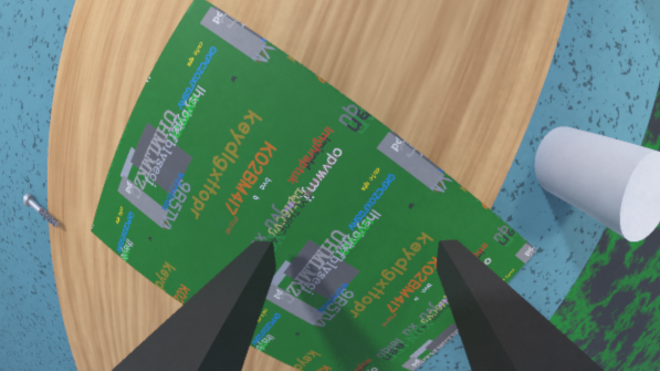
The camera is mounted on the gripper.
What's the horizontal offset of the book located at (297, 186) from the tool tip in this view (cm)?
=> Left 2.5 cm.
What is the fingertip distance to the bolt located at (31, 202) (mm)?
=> 223 mm.
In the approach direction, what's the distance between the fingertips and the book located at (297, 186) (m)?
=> 0.018 m.
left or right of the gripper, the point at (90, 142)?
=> Left.
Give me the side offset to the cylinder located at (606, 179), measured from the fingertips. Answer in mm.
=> Right 96 mm.
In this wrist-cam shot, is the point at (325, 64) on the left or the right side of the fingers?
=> Left.
